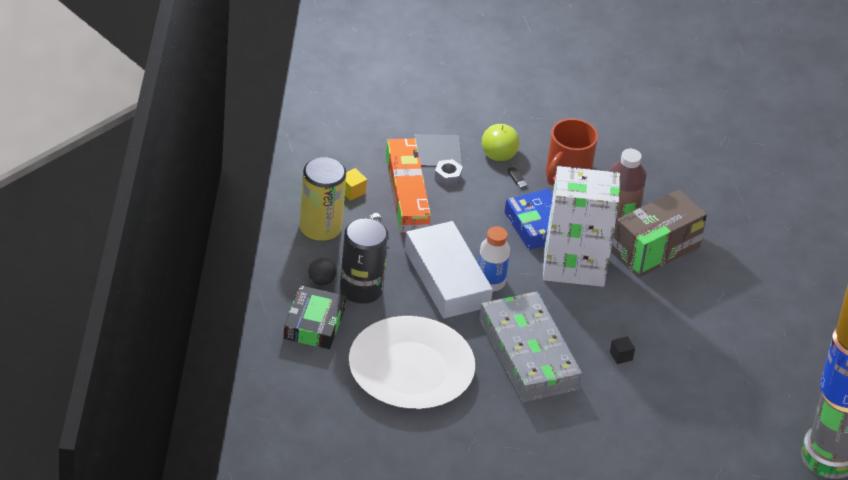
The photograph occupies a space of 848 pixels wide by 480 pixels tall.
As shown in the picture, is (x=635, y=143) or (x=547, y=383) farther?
(x=635, y=143)

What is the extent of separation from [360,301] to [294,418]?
254 millimetres

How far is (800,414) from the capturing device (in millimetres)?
4386

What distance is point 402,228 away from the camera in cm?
458.4

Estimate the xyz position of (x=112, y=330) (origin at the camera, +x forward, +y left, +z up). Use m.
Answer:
(4.200, 0.441, -0.128)

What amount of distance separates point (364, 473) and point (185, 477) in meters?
1.21

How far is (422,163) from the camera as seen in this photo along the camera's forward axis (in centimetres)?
470.5

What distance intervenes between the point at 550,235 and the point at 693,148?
0.42 metres

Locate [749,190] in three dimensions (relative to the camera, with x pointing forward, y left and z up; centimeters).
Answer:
(472.6, -51.9, 7.9)

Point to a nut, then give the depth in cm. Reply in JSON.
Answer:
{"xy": [446, 169], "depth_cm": 469.4}

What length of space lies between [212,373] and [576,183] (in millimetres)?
1340

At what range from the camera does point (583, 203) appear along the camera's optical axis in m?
4.42

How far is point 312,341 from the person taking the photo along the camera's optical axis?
14.429 ft

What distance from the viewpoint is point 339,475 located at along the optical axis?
13.868 ft

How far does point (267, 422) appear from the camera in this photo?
4.29 meters

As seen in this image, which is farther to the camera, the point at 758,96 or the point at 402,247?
the point at 758,96

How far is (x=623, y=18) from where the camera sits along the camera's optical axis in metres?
5.01
